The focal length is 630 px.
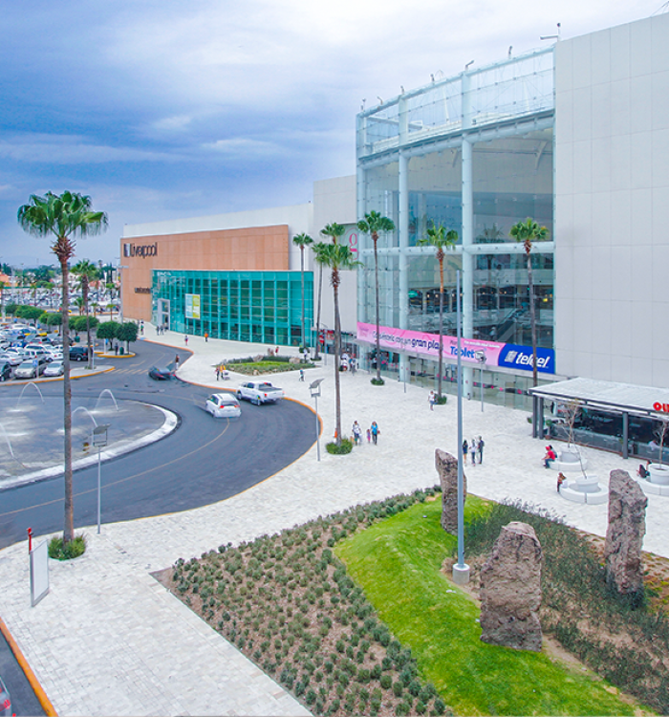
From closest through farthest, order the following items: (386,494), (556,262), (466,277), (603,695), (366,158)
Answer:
(603,695) → (386,494) → (556,262) → (466,277) → (366,158)

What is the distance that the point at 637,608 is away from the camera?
54.6 ft

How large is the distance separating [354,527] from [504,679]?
9.50 m

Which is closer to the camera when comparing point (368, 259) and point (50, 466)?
point (50, 466)

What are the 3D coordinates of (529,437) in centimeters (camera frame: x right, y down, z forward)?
(1114, 449, 3594)

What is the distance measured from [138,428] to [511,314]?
85.8ft

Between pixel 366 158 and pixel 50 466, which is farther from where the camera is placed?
pixel 366 158

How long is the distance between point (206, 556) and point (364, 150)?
4659cm

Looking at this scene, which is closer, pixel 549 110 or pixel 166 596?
pixel 166 596

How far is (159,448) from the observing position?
33.9 m

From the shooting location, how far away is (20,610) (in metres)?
16.9

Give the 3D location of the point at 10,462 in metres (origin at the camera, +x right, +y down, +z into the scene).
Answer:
(-15.86, 5.08, 30.91)

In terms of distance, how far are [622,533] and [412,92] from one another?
142 feet

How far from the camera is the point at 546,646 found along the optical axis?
14.8 meters

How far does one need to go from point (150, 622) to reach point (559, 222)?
32619 mm

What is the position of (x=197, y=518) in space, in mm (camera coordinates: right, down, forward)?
(-5194, 6062, 23875)

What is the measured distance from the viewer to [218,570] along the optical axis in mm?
19078

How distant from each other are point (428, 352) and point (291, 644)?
37095 millimetres

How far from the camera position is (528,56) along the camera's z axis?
40.6 metres

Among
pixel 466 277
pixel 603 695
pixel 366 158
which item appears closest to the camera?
pixel 603 695

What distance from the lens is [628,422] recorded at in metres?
31.3

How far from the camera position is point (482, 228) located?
45750mm

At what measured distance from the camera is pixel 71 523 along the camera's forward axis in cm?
2033
